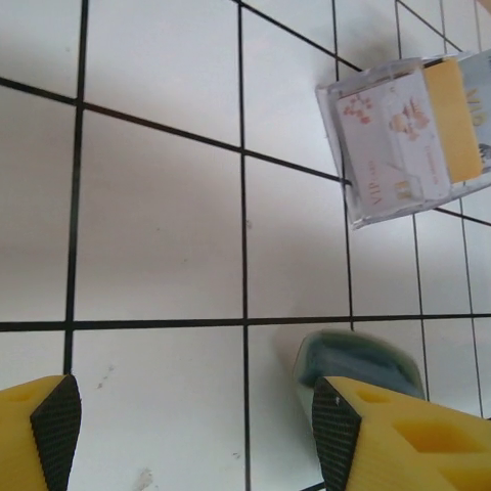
[request] Approach-axis distance from fingertips to the card holder seen at (397, 138), please. Give it in cm. Roughly is fine.
[reply] 22cm.
[request] What is the two-direction offset between the gripper axis and the card holder seen at (397, 138) in cm? Roughly is fine.
[reply] 14cm right, 2cm up.
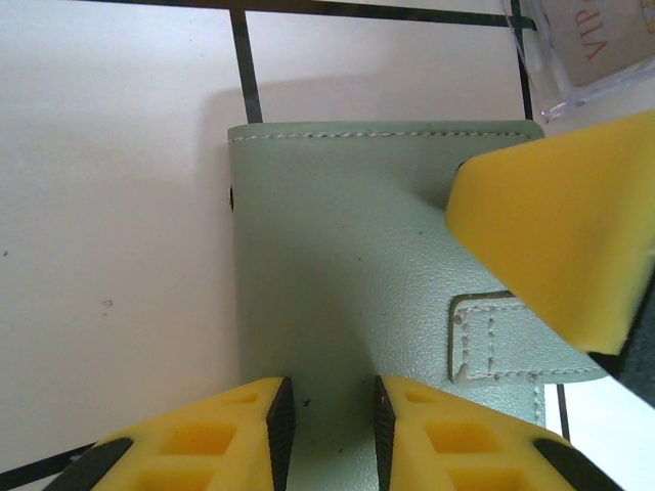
[request] Approach-axis distance from fingertips to the credit cards seen at (588, 41), please. Give it in cm. Roughly is fine.
[reply] 8cm.
[request] What is the two-direction offset between the gripper axis and the credit cards seen at (588, 41) in cm? Roughly is fine.
[reply] 8cm right, 7cm up.
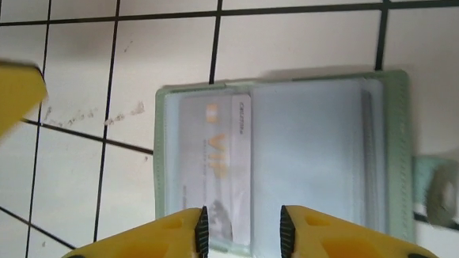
[request] Approach-axis distance from fingertips to the pale grey-white card seen at (214, 168), please. Give it in cm. Roughly is fine.
[reply] 9cm.
